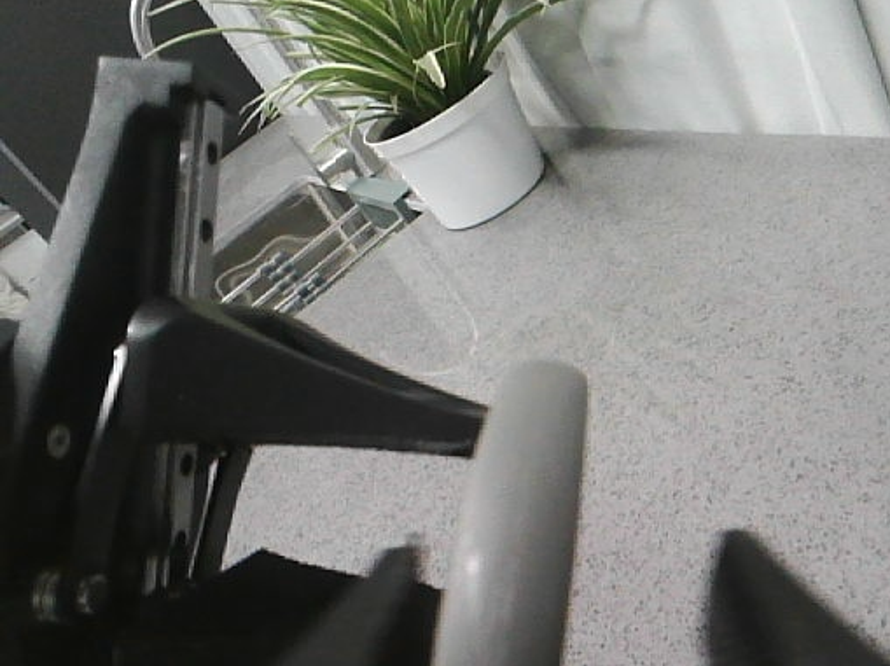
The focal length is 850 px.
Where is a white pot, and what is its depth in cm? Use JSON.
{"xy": [458, 144], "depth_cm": 93.5}
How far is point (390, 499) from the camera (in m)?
0.654
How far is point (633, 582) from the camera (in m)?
0.470
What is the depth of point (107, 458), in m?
0.153
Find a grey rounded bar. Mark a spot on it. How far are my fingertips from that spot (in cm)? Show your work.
Where the fingertips would meet: pixel (571, 601), depth: about 11.7 cm
Grey rounded bar: pixel (499, 581), depth: about 7.7 cm
Ahead = object depth - fingertip depth = 7.7 - 11.7 = -4.0 cm
Right of the fingertips: about -0.7 cm
Down from the fingertips: about -1.3 cm
Straight-line distance = sqrt(ahead^2 + right^2 + down^2) = sqrt((-4.0)^2 + (-0.7)^2 + (-1.3)^2) = 4.3 cm
